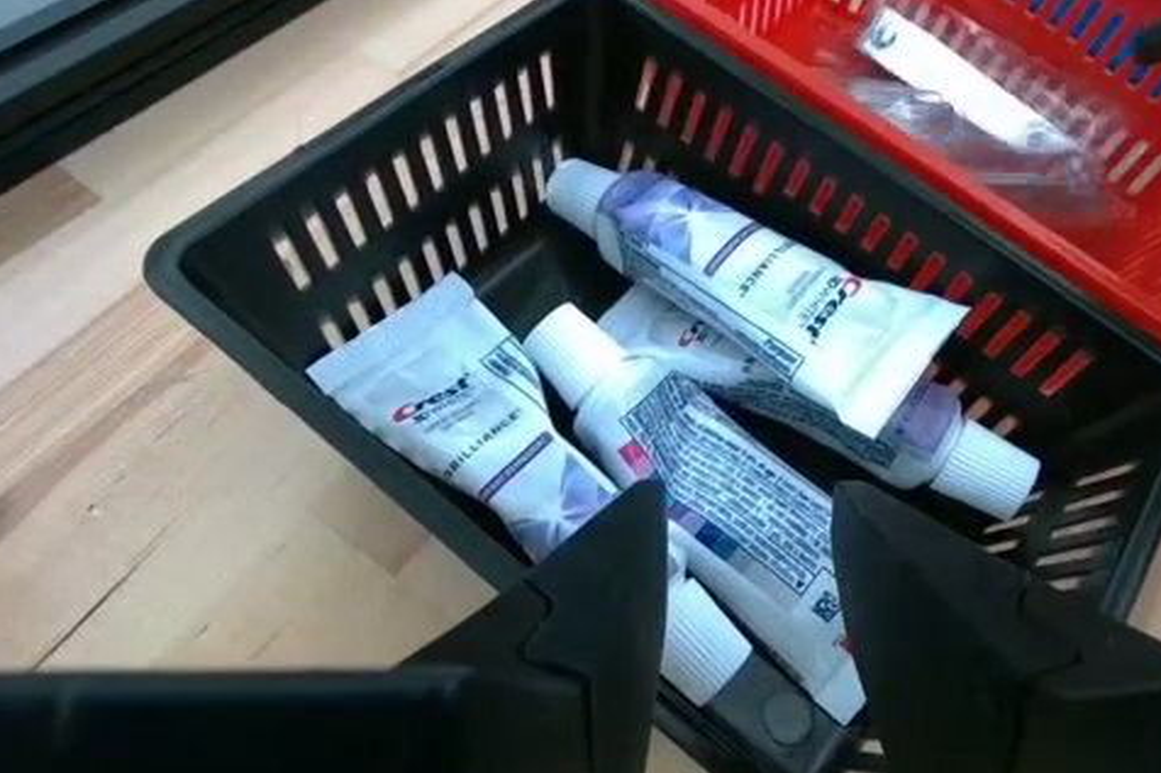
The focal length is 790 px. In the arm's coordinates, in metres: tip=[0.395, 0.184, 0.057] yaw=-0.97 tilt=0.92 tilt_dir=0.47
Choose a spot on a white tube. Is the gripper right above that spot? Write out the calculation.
White tube: pixel (840, 330)
Spot straight below the gripper: (699, 612)
Offset right in the image: about 0.024 m
Offset up in the image: about 0.050 m
Image right, in the arm's axes = (cos(yaw), sin(yaw)) = (cos(-0.97), sin(-0.97)) = (0.565, -0.825)
Image up, in the arm's axes = (-sin(yaw), cos(yaw)) = (0.825, 0.565)
Move = offset right * image right + offset up * image up = 0.024 * (0.565, -0.825) + 0.050 * (0.825, 0.565) = (0.055, 0.008) m
Goal = tip + move = (0.395, 0.184) + (0.055, 0.008) = (0.450, 0.192) m
Distance to move = sqrt(0.055^2 + 0.008^2) = 0.056 m
Lined up (within 0.02 m)? 0.056 >= 0.02, so no
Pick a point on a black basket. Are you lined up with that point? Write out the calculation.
Black basket: pixel (401, 203)
Spot straight below the gripper: (699, 612)
Offset right in the image: about -0.063 m
Offset up in the image: about 0.070 m
Image right, in the arm's axes = (cos(yaw), sin(yaw)) = (cos(-0.97), sin(-0.97)) = (0.565, -0.825)
Image up, in the arm's axes = (-sin(yaw), cos(yaw)) = (0.825, 0.565)
Move = offset right * image right + offset up * image up = -0.063 * (0.565, -0.825) + 0.070 * (0.825, 0.565) = (0.022, 0.092) m
Goal = tip + move = (0.395, 0.184) + (0.022, 0.092) = (0.417, 0.276) m
Distance to move = sqrt(0.022^2 + 0.092^2) = 0.095 m
Lined up (within 0.02 m)? 0.095 >= 0.02, so no
